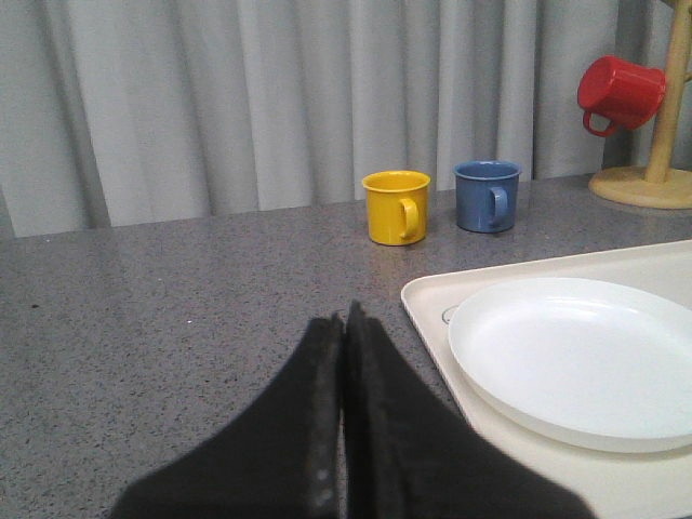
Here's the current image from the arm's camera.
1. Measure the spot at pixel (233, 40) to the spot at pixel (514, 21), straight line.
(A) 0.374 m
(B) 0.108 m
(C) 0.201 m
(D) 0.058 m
A
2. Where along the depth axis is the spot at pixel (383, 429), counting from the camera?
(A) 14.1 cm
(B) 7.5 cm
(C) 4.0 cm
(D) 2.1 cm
B
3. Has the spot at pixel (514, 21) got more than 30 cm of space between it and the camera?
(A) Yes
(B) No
A
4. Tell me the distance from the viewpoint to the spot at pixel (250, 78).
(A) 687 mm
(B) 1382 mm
A
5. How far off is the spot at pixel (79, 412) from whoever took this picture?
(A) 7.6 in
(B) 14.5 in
B
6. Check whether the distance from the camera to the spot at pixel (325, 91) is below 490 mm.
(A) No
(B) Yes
A
